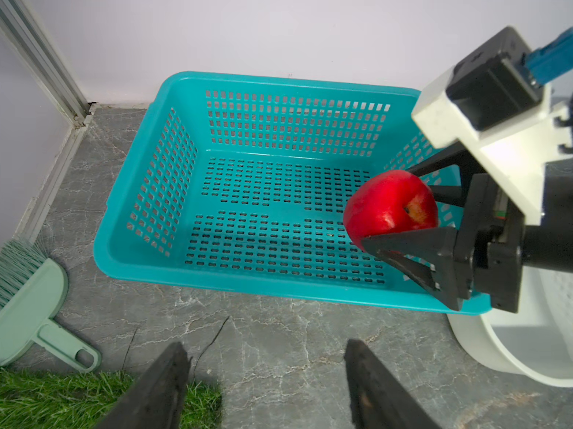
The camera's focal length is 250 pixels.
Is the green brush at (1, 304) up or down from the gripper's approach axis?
down
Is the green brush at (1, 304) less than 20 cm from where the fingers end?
no
